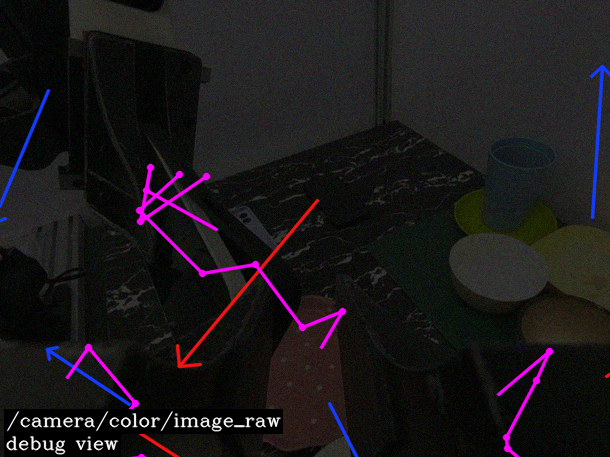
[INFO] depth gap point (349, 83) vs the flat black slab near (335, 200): 6.1 inches
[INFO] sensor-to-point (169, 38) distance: 8.7 inches
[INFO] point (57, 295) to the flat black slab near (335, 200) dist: 19.2 inches
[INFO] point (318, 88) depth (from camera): 32.5 inches
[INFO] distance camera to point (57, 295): 22.9 inches
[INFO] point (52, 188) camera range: 28.0 inches
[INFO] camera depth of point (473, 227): 23.8 inches
